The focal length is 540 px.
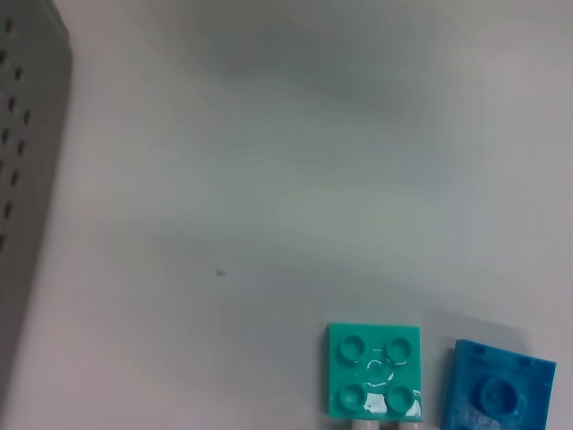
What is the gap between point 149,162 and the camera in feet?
0.699

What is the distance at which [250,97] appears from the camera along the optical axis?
0.718 ft

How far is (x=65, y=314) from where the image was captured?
20.0 centimetres

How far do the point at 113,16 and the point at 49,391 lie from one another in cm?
15.0

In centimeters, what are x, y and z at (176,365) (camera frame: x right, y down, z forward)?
(-3.7, 5.2, 19.5)

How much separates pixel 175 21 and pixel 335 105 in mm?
75

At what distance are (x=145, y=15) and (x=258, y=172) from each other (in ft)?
0.274

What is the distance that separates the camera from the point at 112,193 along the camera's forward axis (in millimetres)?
210

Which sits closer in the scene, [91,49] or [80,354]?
[80,354]

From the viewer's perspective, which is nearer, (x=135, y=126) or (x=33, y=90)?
(x=33, y=90)

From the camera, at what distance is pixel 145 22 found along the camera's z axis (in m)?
0.228

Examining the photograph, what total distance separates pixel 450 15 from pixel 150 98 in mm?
127

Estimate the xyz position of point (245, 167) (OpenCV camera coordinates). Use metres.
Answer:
(-0.014, -0.020, 0.212)

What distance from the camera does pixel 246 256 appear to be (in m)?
0.204

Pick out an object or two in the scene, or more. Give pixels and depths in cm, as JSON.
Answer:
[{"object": "blue block", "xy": [497, 395], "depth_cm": 18.4}, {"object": "teal block", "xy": [373, 371], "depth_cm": 18.4}]

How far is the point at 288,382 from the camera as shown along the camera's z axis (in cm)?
19.3

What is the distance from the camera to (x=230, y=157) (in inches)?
8.38
